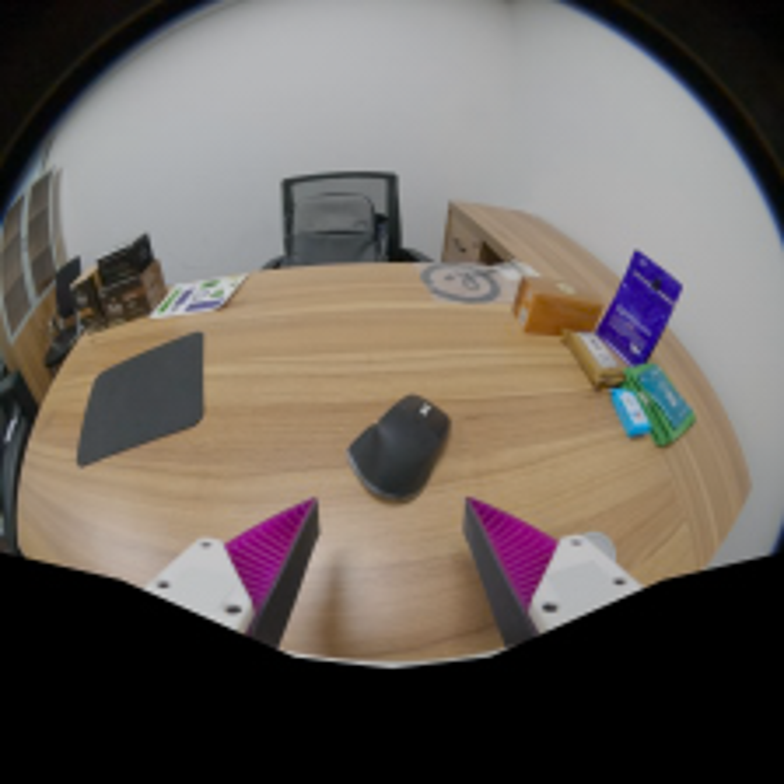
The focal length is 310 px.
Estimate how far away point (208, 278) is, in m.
1.592
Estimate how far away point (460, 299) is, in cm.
52.3
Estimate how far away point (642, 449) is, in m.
0.315
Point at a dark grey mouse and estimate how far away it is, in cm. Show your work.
Pixel: (393, 460)
Opposite edges: (379, 423), (429, 472)
Size in the image = √((429 - 379)² + (472 - 423)²) = 70 px
Actual size ≈ 6.5 cm
Distance from the camera = focal length · actual size / size in the image = 310 · 6.5 / 70 = 28.8 cm
